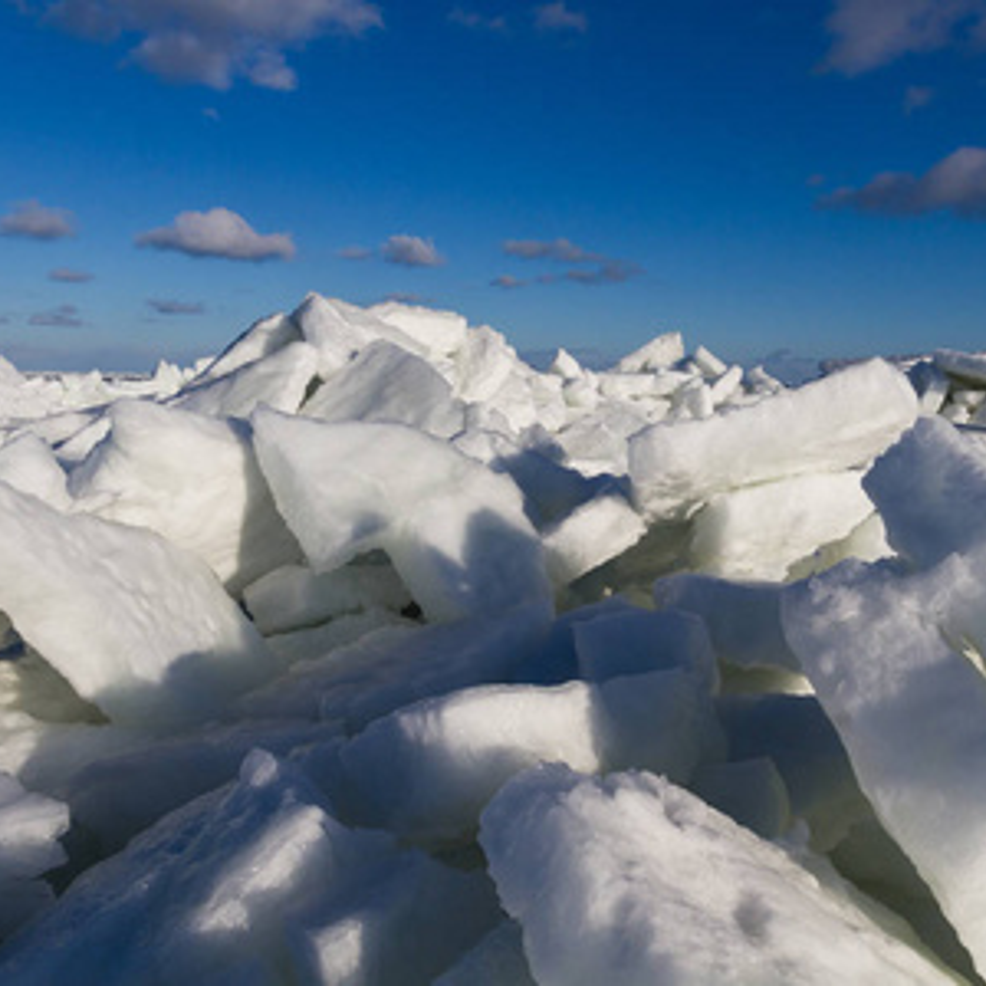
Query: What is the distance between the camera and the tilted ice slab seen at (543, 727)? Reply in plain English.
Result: 8.3 feet.
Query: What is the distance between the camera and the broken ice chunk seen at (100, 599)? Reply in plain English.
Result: 10.7 feet.
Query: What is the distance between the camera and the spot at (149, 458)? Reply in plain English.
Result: 12.4 feet.
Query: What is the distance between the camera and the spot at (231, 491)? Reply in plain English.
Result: 13.2 feet.
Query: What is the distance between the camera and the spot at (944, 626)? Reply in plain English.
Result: 7.6 feet.
